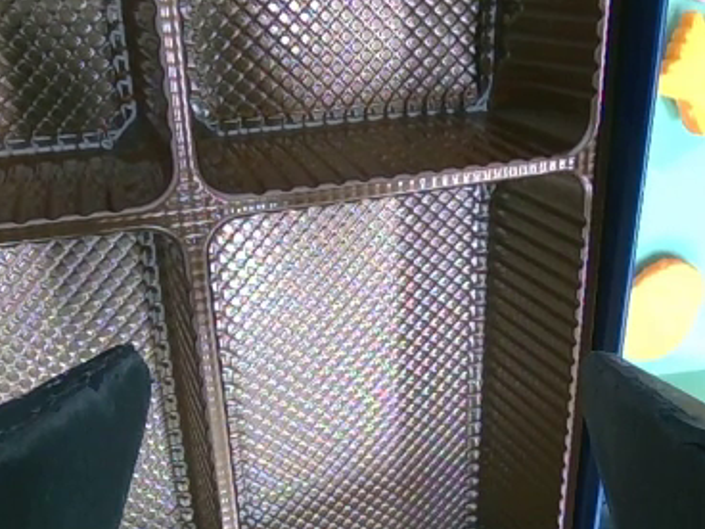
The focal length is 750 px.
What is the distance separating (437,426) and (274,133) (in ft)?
0.389

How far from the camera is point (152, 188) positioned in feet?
0.522

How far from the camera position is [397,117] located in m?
0.212

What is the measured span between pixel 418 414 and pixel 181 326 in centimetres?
10.0

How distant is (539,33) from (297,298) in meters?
0.100

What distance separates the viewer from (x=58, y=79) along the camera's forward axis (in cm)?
18.2

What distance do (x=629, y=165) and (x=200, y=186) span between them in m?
0.101

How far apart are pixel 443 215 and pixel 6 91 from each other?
123 mm

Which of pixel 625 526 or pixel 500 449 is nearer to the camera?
pixel 625 526

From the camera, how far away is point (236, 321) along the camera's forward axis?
21.8 cm

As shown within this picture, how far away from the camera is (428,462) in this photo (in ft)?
0.861

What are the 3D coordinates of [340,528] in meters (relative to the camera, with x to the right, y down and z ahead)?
(-0.004, 0.092, 0.260)

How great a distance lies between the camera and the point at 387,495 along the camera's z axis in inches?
10.32

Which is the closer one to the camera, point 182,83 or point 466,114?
point 182,83

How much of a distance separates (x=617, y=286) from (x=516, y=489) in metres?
0.091

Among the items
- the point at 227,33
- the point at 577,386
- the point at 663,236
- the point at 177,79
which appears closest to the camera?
the point at 177,79

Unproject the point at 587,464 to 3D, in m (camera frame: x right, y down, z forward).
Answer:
(0.069, 0.059, 0.216)

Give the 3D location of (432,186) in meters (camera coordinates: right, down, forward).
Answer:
(0.018, -0.018, 0.173)

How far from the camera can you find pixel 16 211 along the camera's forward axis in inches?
6.00

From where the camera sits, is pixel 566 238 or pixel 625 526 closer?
pixel 625 526

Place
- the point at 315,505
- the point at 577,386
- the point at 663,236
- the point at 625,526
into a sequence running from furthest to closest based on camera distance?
the point at 663,236 > the point at 315,505 > the point at 577,386 > the point at 625,526

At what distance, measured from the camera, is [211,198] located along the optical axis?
6.19 inches

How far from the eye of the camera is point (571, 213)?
0.638 ft
